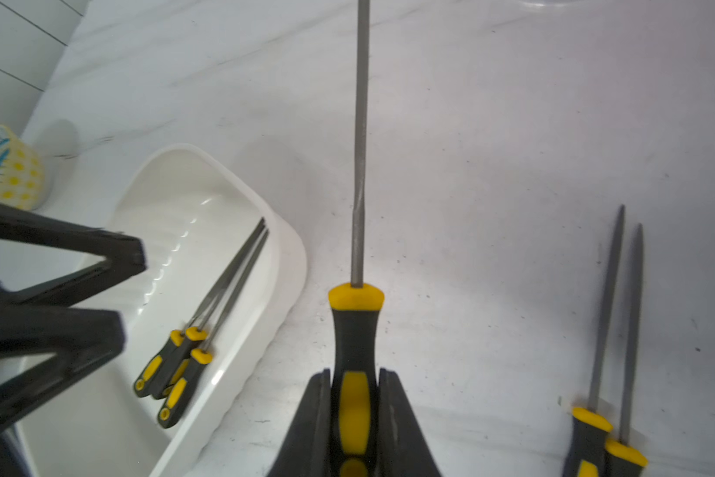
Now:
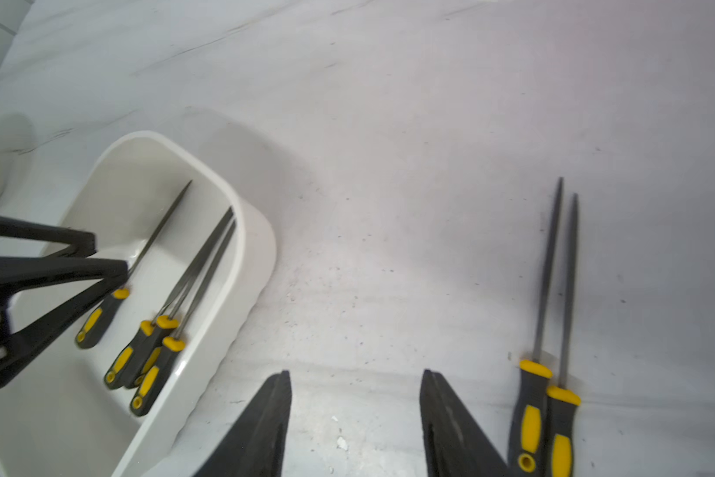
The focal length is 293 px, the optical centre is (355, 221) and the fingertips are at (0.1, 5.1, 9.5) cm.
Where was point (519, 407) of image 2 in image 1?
[571, 461]
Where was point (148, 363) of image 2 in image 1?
[176, 375]
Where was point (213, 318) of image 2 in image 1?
[245, 337]
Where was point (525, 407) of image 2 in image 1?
[580, 462]
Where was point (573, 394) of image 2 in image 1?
[637, 452]
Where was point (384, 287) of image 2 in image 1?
[420, 313]
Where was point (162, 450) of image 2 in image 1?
[188, 464]
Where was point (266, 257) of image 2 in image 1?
[297, 274]
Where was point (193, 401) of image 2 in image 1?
[219, 417]
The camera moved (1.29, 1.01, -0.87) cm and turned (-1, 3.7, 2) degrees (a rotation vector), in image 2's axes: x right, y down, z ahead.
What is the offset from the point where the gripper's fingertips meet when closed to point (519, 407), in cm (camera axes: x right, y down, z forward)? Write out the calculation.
In image 1: (571, 461)
Lens distortion: small
Without the rotation = (571, 461) rotated by (1, -3.7, -2) degrees = (548, 435)
Disparity in x = 548 - 519 = 29 px
Pixels from centre = 548 - 355 = 193 px
Depth = (focal length * move right - pixels from centre * move ahead) / disparity = (293 * 1.29 - 193 * (-0.87)) / 29 = (377.97 - (-167.91)) / 29 = 545.88 / 29 = 18.8 cm
Right of the camera ~ 10.5 cm
Down from the camera ~ 11.1 cm
Offset = (right, down, depth) - fingertips = (10.5, 11.1, 18.8) - (0.1, 5.1, 9.5) = (10.4, 6.0, 9.3) cm
Would closing now pinch that exact spot? no
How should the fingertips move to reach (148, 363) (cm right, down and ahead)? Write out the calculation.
In image 1: (176, 375)
Lens distortion: small, but non-square pixels can throw off triangulation
Depth ~ 25.2 cm
Right of the camera ~ -17.9 cm
Down from the camera ~ 11.4 cm
Offset = (right, down, depth) - fingertips = (-17.9, 11.4, 25.2) - (0.1, 5.1, 9.5) = (-18.0, 6.3, 15.7) cm
Would closing now pinch that exact spot? no
